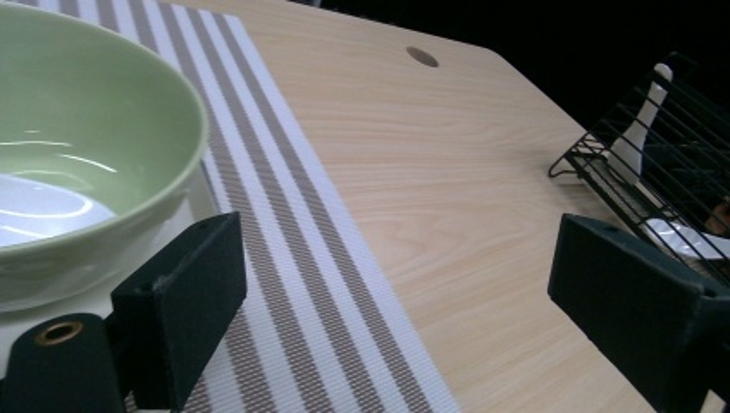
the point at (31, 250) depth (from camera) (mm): 92
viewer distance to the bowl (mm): 176
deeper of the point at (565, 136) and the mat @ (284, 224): point at (565, 136)
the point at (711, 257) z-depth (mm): 323
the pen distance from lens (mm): Not in view.
